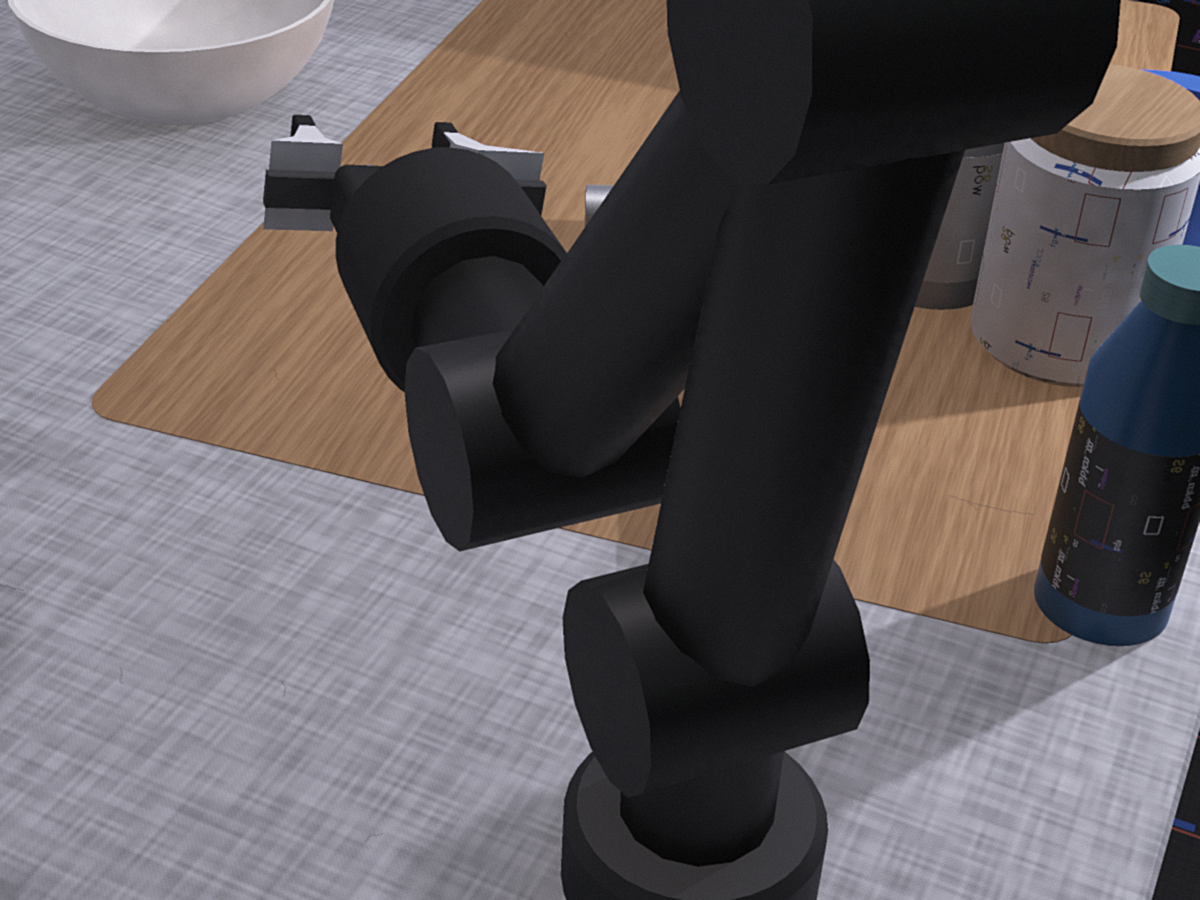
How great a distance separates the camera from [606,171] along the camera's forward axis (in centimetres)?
94.5

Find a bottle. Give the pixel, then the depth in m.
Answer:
(1131, 469), 0.618 m

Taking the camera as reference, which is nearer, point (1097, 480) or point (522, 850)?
point (522, 850)

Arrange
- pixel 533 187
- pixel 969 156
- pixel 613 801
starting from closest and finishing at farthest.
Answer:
1. pixel 613 801
2. pixel 533 187
3. pixel 969 156

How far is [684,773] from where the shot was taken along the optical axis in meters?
0.488

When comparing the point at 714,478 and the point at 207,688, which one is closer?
the point at 714,478

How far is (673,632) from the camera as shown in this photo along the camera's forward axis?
0.475 m

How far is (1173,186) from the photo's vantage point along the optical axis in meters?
0.740

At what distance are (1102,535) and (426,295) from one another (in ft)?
0.834

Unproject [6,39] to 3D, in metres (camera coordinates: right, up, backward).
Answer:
(-0.346, 0.239, -1.046)

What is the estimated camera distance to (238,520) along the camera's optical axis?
2.304 feet

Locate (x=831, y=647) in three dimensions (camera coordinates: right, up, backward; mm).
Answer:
(63, -54, -490)

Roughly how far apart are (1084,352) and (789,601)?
372 mm

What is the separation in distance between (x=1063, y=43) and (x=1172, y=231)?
44.6 centimetres

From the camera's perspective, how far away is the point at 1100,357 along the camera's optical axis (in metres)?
0.621

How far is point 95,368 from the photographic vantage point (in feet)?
2.564

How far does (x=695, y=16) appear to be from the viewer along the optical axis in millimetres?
359

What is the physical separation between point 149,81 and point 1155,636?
557 mm
